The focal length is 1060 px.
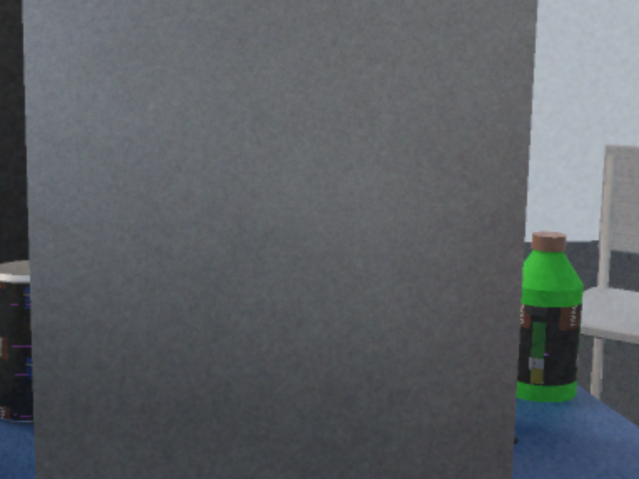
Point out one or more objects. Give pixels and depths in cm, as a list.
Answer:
- bottle [549,322]: 91.5 cm

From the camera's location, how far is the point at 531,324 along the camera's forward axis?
0.920m

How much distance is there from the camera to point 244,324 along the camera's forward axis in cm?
61.6

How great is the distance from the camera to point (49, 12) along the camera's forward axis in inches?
22.91

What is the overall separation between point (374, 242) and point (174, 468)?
7.04 inches

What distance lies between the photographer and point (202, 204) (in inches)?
23.73

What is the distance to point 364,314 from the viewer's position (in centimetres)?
61.6

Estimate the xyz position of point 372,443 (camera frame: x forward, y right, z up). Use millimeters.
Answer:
(631, 32, -121)

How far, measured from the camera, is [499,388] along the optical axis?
2.055ft

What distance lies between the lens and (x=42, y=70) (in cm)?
58.8

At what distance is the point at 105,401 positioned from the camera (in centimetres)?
62.3

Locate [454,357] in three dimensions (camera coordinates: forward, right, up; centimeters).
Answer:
(62.2, 7.9, -7.0)

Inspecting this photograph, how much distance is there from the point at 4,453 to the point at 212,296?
11.14 inches
